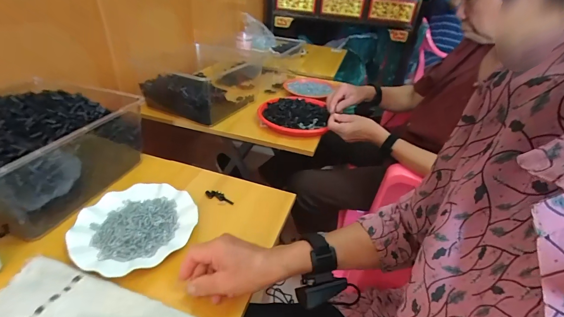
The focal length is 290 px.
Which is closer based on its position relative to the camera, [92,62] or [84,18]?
[84,18]

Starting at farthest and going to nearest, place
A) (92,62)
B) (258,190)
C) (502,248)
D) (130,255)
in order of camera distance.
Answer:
(92,62)
(258,190)
(130,255)
(502,248)

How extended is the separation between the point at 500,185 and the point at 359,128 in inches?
19.15

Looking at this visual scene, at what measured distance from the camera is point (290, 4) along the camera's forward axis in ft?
5.943

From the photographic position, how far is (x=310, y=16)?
1893 millimetres

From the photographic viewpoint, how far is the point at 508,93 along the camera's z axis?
22.7 cm

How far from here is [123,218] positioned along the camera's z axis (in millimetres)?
467

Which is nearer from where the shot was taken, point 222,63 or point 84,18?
point 84,18

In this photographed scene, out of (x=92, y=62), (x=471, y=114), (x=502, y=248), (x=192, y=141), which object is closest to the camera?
(x=502, y=248)

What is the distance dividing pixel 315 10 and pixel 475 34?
1.467 metres

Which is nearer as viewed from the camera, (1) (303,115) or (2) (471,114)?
(2) (471,114)

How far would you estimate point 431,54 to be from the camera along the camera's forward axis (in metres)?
1.992

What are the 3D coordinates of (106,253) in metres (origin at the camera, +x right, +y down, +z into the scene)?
(-0.257, 0.138, 0.417)

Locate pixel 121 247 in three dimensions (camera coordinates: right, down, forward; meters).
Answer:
(-0.236, 0.132, 0.422)

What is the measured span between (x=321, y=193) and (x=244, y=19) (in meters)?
1.203

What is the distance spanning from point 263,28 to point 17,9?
110.5 cm

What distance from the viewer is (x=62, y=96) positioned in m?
0.573

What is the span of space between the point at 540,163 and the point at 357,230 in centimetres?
24.3

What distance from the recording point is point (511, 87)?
225 mm

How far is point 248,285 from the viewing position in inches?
13.51

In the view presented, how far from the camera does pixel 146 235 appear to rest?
44.5cm

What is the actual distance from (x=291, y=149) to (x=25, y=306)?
21.93 inches

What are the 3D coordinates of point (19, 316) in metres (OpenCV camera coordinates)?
(-0.310, 0.186, 0.338)
